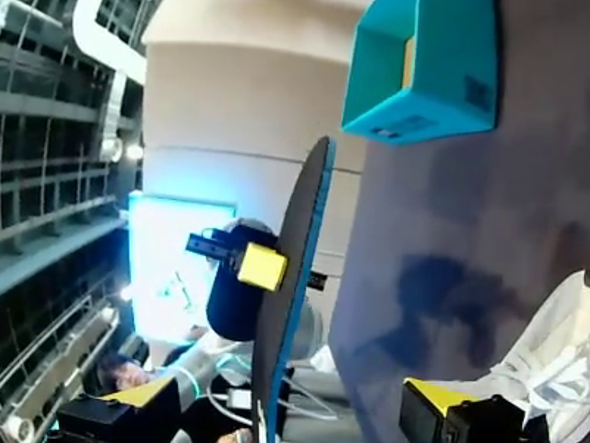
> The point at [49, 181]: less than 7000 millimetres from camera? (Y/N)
Y
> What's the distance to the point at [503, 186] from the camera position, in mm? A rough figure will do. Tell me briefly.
Close to 333 millimetres.
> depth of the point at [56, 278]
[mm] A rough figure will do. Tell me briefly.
4598 millimetres from the camera.
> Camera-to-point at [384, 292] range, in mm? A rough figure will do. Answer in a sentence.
Its depth is about 646 millimetres.
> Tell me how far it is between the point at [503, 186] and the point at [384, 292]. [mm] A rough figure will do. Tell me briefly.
About 381 millimetres apart.
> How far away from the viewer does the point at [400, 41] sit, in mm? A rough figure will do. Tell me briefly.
664 millimetres from the camera.
